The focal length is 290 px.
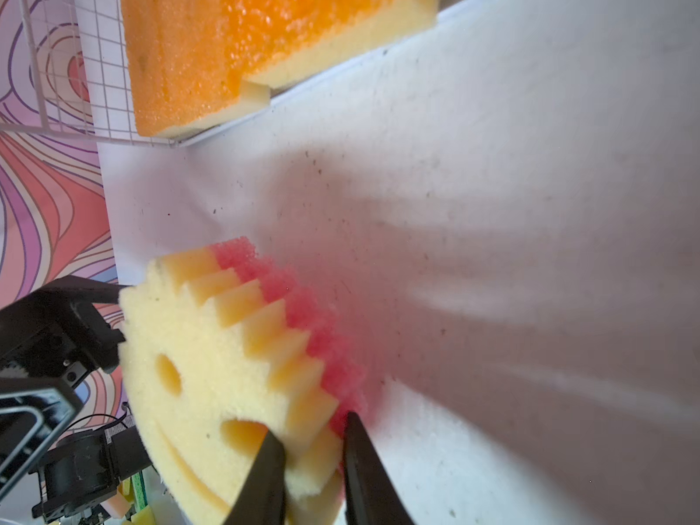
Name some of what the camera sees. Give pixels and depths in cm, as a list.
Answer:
- white desk (499, 226): 8.3 cm
- round yellow-and-pink smiley-face foam sponge (225, 363): 7.8 cm

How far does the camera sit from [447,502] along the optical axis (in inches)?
4.25

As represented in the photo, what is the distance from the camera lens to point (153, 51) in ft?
0.477

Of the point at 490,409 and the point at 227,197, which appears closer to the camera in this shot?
the point at 490,409

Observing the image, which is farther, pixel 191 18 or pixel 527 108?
pixel 191 18

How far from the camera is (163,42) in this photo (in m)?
0.135

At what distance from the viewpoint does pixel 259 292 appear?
8.5 centimetres

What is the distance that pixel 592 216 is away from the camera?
7.1 cm

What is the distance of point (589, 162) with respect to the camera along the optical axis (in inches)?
2.76

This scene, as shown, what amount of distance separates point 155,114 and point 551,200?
194mm

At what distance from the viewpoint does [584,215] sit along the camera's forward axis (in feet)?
0.236

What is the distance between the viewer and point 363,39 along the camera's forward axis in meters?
0.075

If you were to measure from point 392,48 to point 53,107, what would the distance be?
0.752 meters

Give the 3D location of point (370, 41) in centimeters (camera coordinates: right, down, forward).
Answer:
(0.5, -5.3, 7.7)

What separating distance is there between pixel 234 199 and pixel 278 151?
5.4cm

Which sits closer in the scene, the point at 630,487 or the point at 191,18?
the point at 630,487

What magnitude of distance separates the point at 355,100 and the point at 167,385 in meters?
0.119

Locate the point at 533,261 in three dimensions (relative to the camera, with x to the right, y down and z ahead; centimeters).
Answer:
(4.5, 0.0, 8.0)
